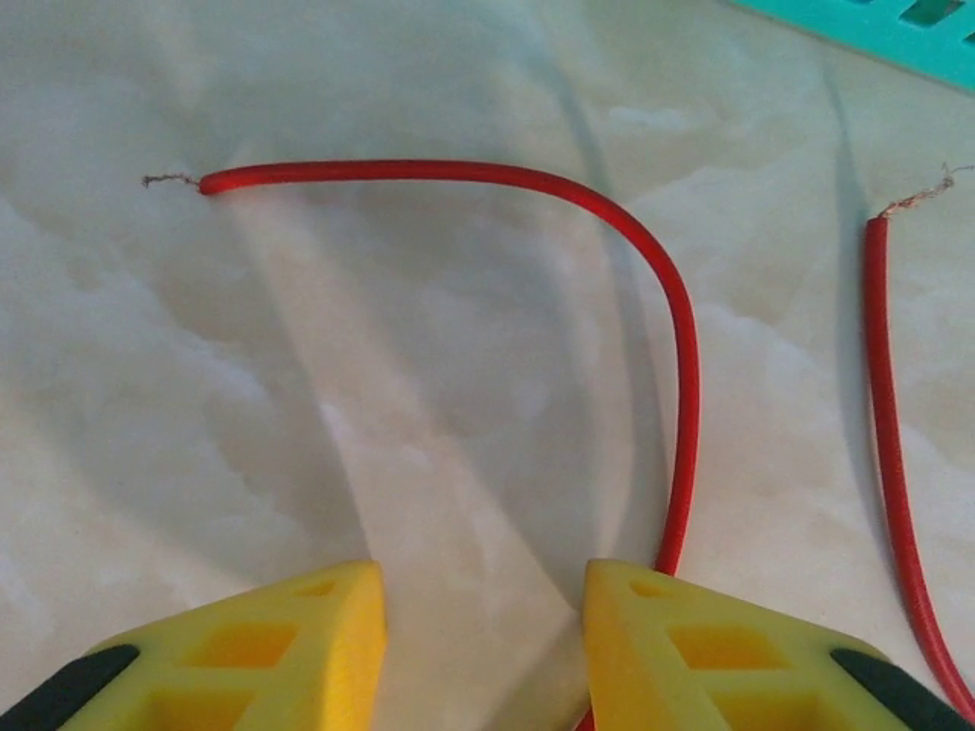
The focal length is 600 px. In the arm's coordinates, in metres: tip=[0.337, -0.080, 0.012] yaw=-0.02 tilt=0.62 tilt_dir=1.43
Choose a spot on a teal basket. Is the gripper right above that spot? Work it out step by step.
Teal basket: at (925, 37)
Where the gripper would land: (481, 586)
Gap right in the image ≈ 0.072 m
Gap up in the image ≈ 0.089 m
Image right, in the arm's axes = (cos(yaw), sin(yaw)) = (cos(-0.02), sin(-0.02)) = (1.000, -0.020)
Image up, in the arm's axes = (-sin(yaw), cos(yaw)) = (0.020, 1.000)
Move = gap right * image right + gap up * image up = 0.072 * (1.000, -0.020) + 0.089 * (0.020, 1.000) = (0.074, 0.088) m
Target = tip + move = (0.337, -0.080) + (0.074, 0.088) = (0.411, 0.008) m
Distance to move = sqrt(0.074^2 + 0.088^2) = 0.115 m
Lined up (within 0.02 m)? 0.115 >= 0.02, so no
